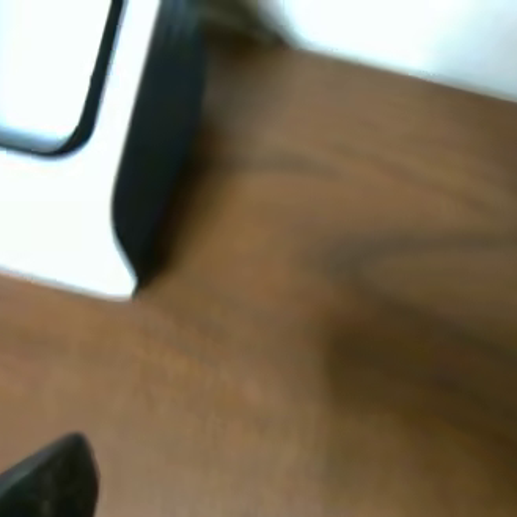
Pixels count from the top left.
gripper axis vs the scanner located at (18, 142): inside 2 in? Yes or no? No
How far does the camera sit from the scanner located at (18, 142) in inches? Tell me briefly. Close to 6.4 in.
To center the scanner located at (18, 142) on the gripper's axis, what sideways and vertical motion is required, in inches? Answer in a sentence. Move 4.0 in left and 1.7 in up.
